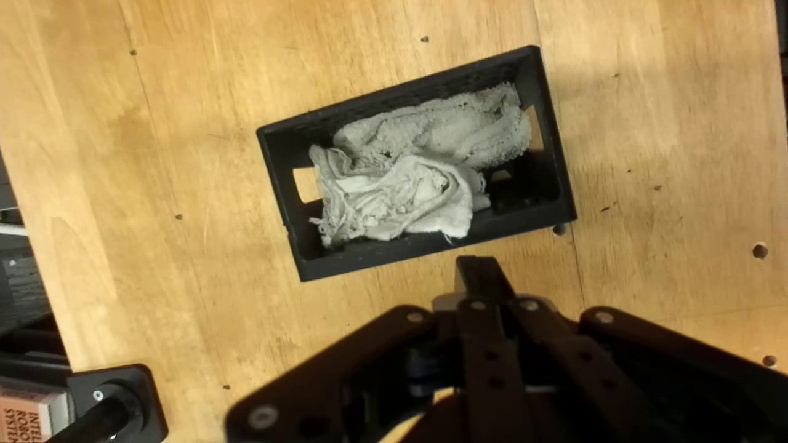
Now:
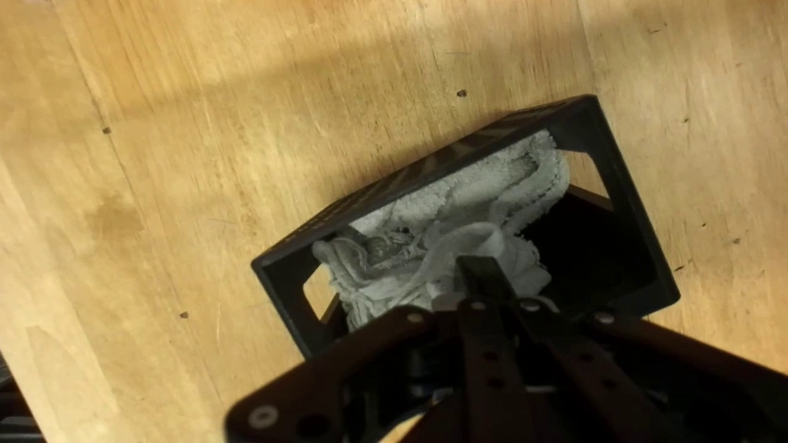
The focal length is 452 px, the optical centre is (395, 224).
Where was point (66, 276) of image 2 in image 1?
[88, 175]
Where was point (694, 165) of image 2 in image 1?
[622, 116]
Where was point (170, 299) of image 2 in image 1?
[169, 201]
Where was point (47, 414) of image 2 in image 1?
[59, 294]
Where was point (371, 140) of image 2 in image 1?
[346, 75]
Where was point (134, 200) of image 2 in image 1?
[149, 113]
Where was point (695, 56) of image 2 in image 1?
[627, 19]
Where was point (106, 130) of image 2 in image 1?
[132, 52]
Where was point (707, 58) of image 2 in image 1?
[636, 21]
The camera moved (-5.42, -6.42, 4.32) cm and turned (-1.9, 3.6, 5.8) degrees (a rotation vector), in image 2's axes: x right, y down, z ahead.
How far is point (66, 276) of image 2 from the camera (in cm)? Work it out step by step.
In image 1: (88, 175)
Lens distortion: small
With the camera's turn undone = (88, 175) rotated by (1.9, -3.6, -5.8) degrees = (39, 192)
Shift in y = 192 - 276 = -84 px
Pixels from centre = 192 - 224 = -32 px
Depth = (focal length * move down - pixels from centre * move ahead) / shift = (452 * (-6.42) - (-32) * 4.32) / (-84) = (-2901.84 - (-138.24)) / (-84) = -2763.6 / (-84) = 32.9 cm
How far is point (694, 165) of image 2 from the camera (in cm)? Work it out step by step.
In image 1: (622, 116)
Lens distortion: small
With the camera's turn undone = (622, 116) rotated by (1.9, -3.6, -5.8) degrees = (577, 83)
Shift in x = 577 - 694 = -117 px
Pixels from centre = 577 - 395 = 182 px
Depth = (focal length * move right - pixels from centre * move ahead) / shift = (452 * (-5.42) - 182 * 4.32) / (-117) = (-2449.84 - 786.24) / (-117) = -3236.08 / (-117) = 27.7 cm
